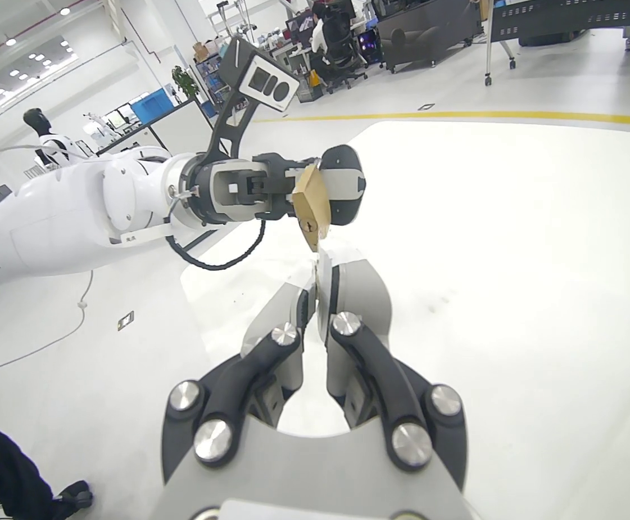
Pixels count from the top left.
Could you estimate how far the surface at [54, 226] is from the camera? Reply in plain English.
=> Seen from the camera, the surface at [54, 226] lies at a depth of 237 mm.
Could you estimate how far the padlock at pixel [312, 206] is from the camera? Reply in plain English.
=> Seen from the camera, the padlock at pixel [312, 206] lies at a depth of 157 mm.
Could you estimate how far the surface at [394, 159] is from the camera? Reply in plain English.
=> Seen from the camera, the surface at [394, 159] lies at a depth of 509 mm.
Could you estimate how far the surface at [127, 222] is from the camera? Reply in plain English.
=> Seen from the camera, the surface at [127, 222] lies at a depth of 255 mm.
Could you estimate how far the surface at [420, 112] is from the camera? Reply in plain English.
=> Seen from the camera, the surface at [420, 112] lies at a depth of 2318 mm.
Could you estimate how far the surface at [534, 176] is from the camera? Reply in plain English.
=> Seen from the camera, the surface at [534, 176] lies at a depth of 336 mm.
